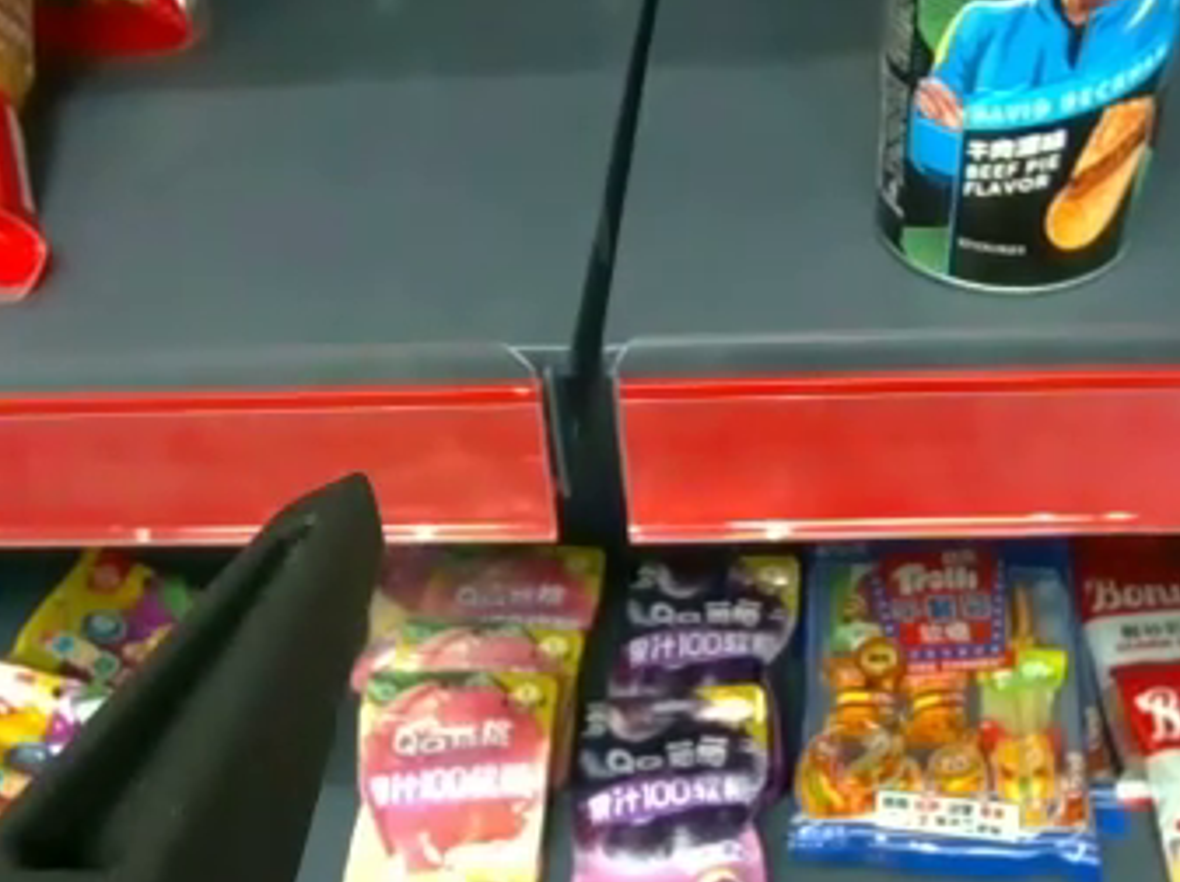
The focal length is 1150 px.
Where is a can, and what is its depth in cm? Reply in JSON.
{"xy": [1038, 12], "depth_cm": 21.8}
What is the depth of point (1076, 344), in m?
0.262
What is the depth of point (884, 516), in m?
0.277
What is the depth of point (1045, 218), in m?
0.254
